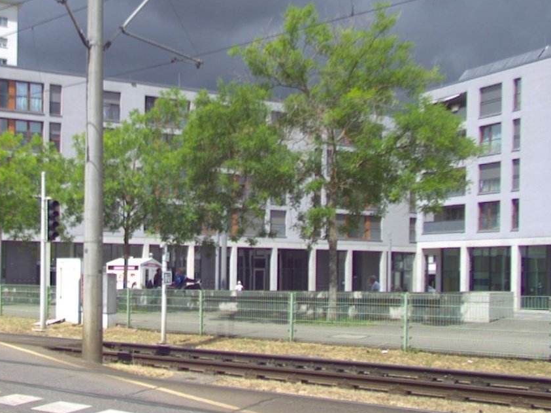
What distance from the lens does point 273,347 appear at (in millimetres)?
14617

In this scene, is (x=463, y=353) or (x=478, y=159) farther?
(x=478, y=159)

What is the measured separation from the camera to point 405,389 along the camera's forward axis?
9434 mm

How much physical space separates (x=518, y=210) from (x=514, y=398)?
44944 mm

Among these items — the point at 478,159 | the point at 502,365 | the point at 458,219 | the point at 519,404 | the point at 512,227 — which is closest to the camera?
the point at 519,404

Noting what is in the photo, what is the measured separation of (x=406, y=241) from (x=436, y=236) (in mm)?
9964

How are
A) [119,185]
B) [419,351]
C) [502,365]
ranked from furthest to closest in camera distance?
1. [119,185]
2. [419,351]
3. [502,365]

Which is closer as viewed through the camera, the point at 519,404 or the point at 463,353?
the point at 519,404

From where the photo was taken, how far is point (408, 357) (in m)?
13.3

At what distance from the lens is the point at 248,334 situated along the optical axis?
16624mm

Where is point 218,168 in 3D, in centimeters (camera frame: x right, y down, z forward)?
(-171, -109, 1965)

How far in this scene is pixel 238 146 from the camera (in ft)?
63.2

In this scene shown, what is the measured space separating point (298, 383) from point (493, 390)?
2.81 metres

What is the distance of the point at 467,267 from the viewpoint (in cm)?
5377

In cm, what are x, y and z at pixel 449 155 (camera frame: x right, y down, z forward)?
(427, -122, 1831)

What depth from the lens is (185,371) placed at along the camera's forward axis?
10.9 metres

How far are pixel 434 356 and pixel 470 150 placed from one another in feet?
21.6

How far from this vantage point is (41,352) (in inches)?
468

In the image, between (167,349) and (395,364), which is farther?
(167,349)

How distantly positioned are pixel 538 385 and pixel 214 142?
10.1 m

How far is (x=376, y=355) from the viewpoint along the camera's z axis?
44.3ft

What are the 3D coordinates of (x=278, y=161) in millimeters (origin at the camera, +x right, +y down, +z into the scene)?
(16, -1118, 17546)

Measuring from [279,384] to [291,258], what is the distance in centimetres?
6244
